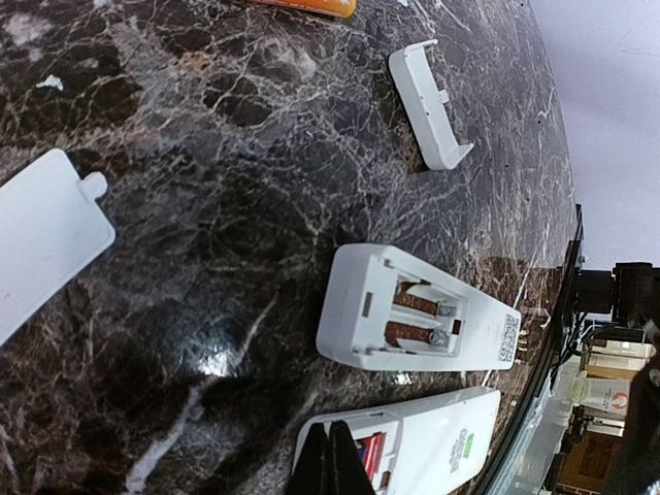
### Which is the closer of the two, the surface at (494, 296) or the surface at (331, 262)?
surface at (331, 262)

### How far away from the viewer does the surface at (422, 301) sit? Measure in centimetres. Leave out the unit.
12.9

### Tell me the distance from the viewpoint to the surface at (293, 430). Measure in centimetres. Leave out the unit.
10.1

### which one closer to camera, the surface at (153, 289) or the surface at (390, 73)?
surface at (153, 289)

